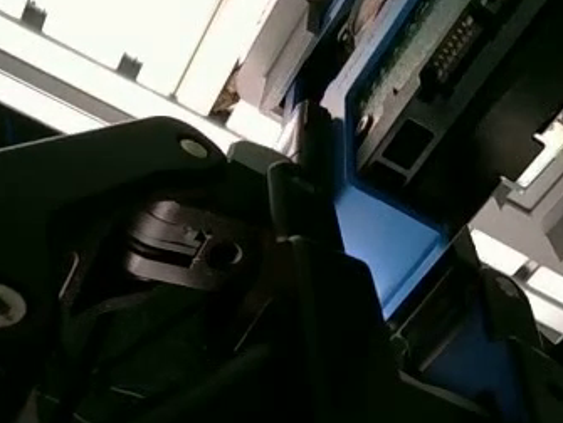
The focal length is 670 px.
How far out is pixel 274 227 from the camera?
11.1 cm

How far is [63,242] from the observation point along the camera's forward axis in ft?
0.274

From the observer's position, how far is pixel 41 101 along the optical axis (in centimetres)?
27.6

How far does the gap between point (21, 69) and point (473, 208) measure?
0.715ft

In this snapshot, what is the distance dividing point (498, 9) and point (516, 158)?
0.98 inches

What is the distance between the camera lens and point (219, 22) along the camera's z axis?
0.844ft

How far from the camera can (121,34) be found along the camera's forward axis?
0.859ft

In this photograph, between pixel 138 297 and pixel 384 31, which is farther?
pixel 384 31

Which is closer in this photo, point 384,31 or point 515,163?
point 515,163

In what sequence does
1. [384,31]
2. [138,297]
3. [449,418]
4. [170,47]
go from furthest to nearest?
1. [170,47]
2. [384,31]
3. [138,297]
4. [449,418]

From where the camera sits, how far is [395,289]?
0.121 metres

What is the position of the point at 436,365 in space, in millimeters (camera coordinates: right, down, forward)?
(27, 27, 117)

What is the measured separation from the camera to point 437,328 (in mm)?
122

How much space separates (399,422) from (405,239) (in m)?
0.047

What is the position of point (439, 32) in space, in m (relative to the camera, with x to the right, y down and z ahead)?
(0.025, -0.028, 0.104)

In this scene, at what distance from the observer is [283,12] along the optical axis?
250 millimetres

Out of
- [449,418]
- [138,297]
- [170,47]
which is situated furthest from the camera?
[170,47]

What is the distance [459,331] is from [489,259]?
198 millimetres

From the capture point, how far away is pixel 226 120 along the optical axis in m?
0.279

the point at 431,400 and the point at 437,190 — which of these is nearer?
the point at 431,400

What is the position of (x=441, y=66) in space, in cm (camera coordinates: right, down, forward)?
(2.5, -2.3, 10.3)

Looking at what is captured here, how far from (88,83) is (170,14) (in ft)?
0.149
